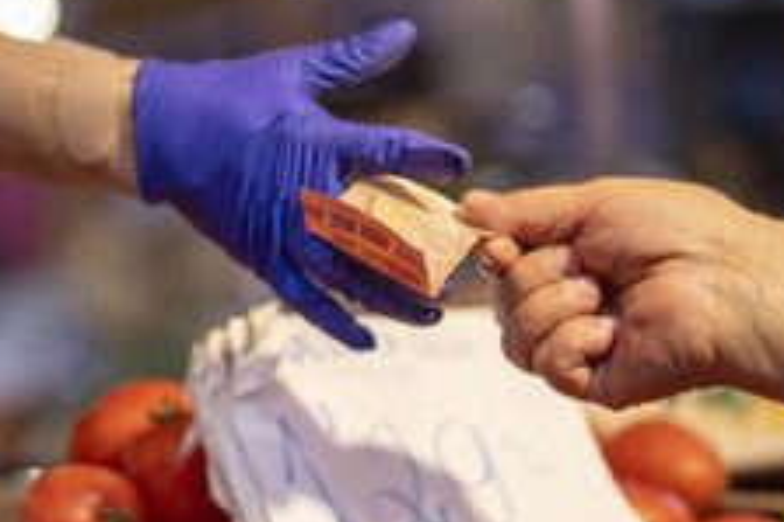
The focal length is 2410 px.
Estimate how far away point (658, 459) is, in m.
2.809
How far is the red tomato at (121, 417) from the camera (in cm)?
267.4
